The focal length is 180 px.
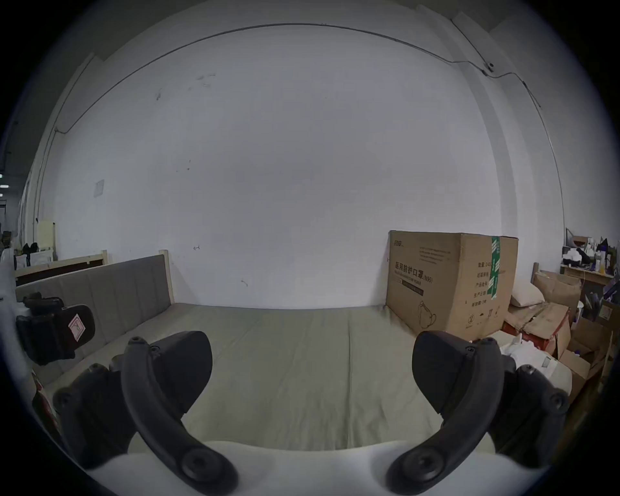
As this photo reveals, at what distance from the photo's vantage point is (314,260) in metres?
1.11

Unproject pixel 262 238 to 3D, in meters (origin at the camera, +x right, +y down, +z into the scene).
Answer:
(-0.289, -0.060, 1.084)

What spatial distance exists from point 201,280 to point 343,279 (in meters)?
0.95

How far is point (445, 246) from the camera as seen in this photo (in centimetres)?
60.0

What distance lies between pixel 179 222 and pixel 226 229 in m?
0.38

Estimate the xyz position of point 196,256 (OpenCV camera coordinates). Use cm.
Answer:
(-75.0, 5.6, 107.0)

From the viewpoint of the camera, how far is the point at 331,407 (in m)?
0.38

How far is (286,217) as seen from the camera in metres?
1.08

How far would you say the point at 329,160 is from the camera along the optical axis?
3.465 feet

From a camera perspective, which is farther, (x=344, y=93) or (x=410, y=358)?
(x=344, y=93)

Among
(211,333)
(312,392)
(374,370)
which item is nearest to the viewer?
(312,392)

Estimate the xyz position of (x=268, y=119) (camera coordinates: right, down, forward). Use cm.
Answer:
(-27.7, -85.3, 100.7)

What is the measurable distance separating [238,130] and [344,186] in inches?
31.53

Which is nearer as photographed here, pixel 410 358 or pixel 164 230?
pixel 410 358

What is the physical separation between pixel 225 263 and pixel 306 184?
0.70m

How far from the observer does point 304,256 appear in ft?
3.63

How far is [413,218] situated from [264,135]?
3.711 feet

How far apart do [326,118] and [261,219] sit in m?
0.80

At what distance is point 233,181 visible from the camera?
1.04m

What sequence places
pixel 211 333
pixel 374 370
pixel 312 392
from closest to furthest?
pixel 312 392 < pixel 374 370 < pixel 211 333

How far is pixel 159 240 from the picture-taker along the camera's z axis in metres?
1.04

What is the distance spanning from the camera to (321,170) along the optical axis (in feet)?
3.48

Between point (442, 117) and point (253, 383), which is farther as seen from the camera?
point (442, 117)
